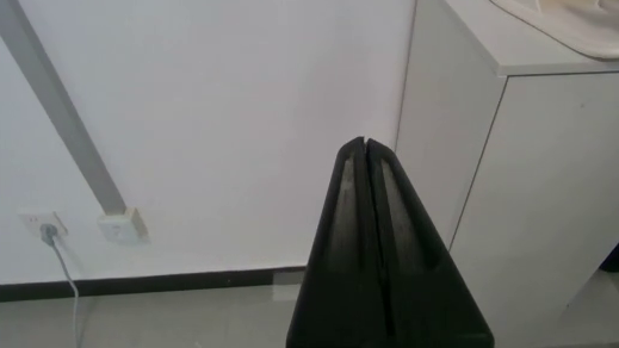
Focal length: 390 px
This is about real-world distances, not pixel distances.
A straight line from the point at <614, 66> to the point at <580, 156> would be 11.3 cm long.
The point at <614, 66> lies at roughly 35.0 cm from the camera.
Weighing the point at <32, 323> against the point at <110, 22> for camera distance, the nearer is the point at <110, 22>.
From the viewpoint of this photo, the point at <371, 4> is 61.4 cm away.
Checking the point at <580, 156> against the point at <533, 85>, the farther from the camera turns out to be the point at <580, 156>.
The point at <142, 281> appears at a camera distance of 108.2 cm.
